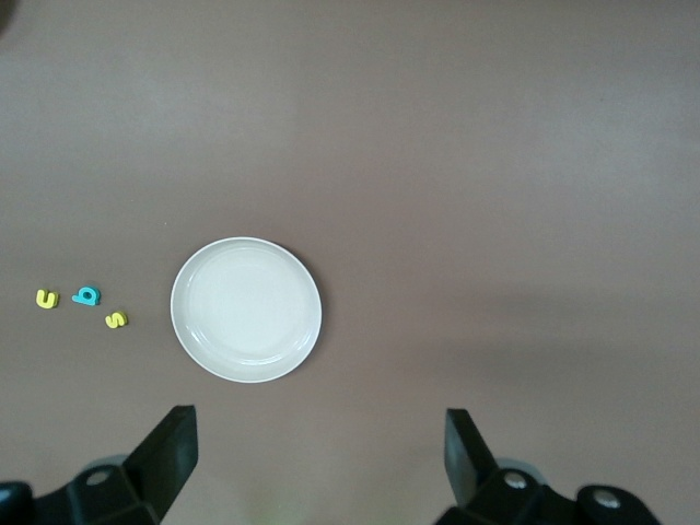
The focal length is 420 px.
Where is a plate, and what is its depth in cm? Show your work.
Position in the image: (244, 300)
Endpoints: (171, 310), (321, 310)
Apparent size = 321 − 171 = 150 px
Real size ≈ 19.8 cm
Distance from the camera = focal length × real size ÷ apparent size = 420 × 19.8 ÷ 150 = 55.4 cm
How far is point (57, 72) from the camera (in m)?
0.52
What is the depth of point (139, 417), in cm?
61.4
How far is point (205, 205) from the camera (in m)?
0.55
